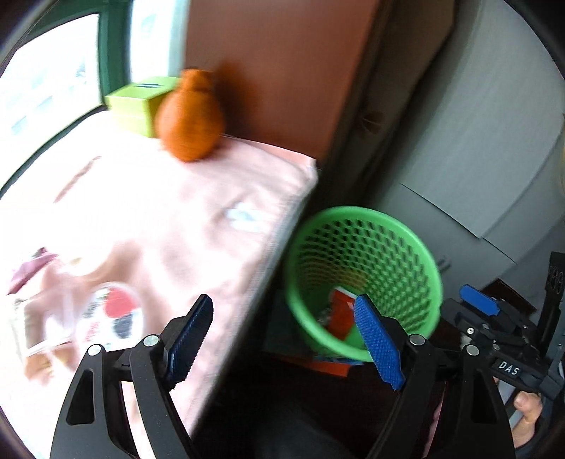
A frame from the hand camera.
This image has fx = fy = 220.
Depth-wise, the surface at [154, 254] or the surface at [336, 189]: which comes first?
(A) the surface at [336, 189]
(B) the surface at [154, 254]
B
Depth-wise, the surface at [247, 314] or the surface at [314, 421]: which comes first?
(A) the surface at [314, 421]
(B) the surface at [247, 314]
B
Depth-wise, the surface at [341, 78] or the surface at [232, 317]: which comes first?
(A) the surface at [232, 317]
(B) the surface at [341, 78]
A
How far back from the lens is the surface at [259, 298]?
(A) 8.5 inches
(B) 4.6 inches
(C) 2.4 inches
A
Say how far the surface at [341, 78] is from the surface at [154, 254].
(A) 59.4 inches
(B) 27.5 inches
(C) 5.9 inches
(D) 12.7 inches
D
